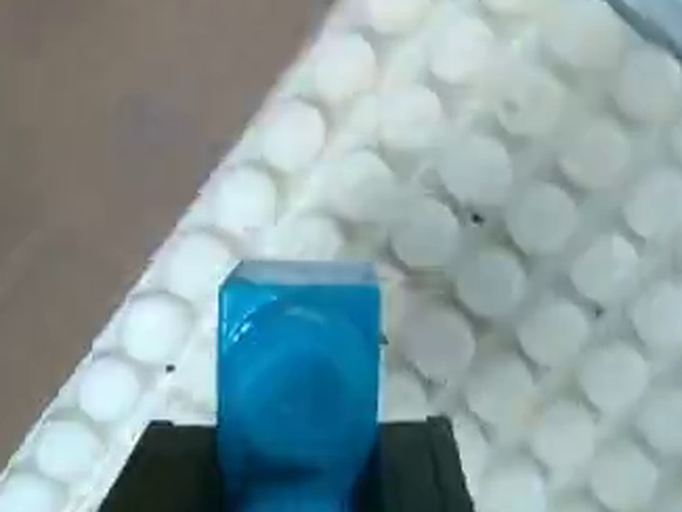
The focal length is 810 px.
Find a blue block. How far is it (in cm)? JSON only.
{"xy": [296, 395], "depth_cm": 12.6}
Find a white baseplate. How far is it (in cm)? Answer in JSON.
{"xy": [576, 320], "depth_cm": 31.3}
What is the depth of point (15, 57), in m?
0.338
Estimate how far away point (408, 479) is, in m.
0.121
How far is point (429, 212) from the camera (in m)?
0.309
